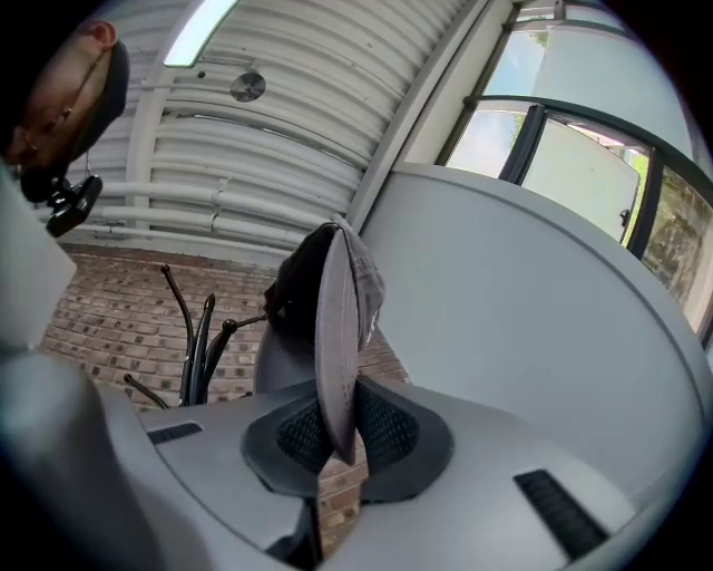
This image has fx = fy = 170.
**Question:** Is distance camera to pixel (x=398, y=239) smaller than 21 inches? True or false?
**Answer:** false

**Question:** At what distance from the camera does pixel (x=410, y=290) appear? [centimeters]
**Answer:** 114.3 centimeters

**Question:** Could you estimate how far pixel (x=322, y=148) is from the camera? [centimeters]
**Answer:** 120.6 centimeters

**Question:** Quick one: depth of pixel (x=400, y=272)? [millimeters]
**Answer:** 1238 millimeters

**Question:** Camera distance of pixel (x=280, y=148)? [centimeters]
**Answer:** 107.0 centimeters

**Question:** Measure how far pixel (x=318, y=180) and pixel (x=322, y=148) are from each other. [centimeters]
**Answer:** 28.2 centimeters

